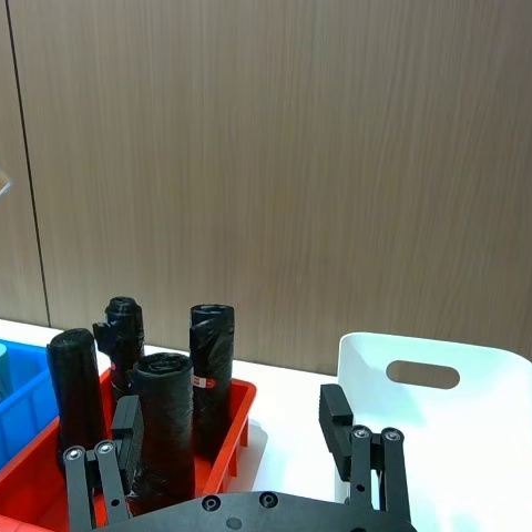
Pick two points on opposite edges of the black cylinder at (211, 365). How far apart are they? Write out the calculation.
Physical size: about 16.7 cm
Endpoints: (211, 305), (211, 460)
Size in the image = 460 - 305 = 155 px
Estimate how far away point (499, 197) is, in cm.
49.7
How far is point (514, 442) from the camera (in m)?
0.442
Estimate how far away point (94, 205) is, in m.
0.656
